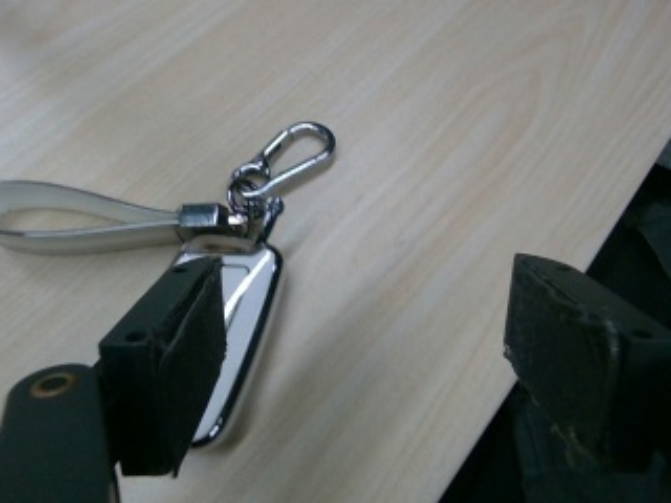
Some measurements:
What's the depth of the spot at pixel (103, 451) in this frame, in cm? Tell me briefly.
Maybe 5.3cm.

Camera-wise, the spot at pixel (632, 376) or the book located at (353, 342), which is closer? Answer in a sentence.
I can't tell, because I don't see any book.

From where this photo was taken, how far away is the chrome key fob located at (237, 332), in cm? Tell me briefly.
Depth: 13.7cm.

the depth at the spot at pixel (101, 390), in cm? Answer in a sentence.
It's roughly 6.5cm from the lens.

